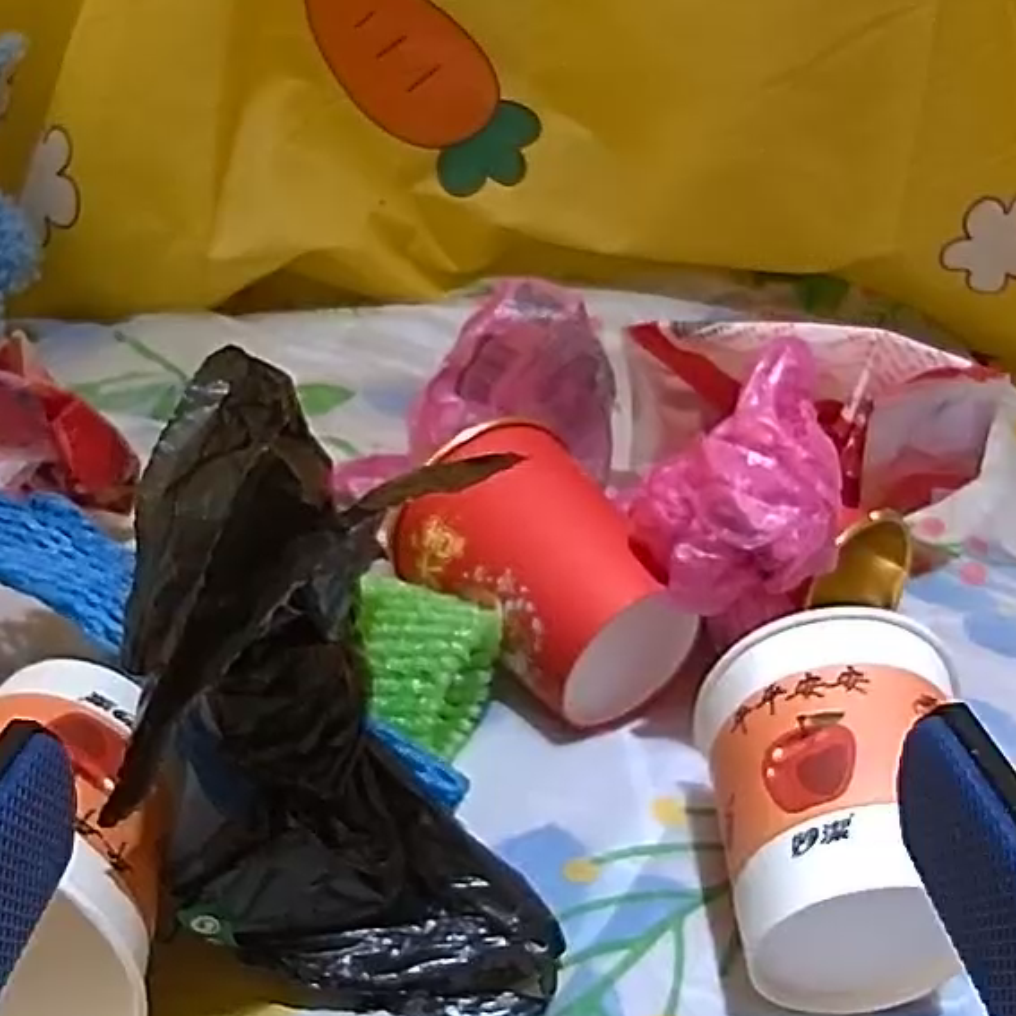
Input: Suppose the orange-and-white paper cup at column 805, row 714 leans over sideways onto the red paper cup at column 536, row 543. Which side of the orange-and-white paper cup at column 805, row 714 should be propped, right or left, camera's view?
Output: Left.
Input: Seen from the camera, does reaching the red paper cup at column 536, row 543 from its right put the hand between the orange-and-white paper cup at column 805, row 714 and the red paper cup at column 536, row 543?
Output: Yes.
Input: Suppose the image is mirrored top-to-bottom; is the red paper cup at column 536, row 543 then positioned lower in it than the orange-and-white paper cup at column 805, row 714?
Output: Yes.
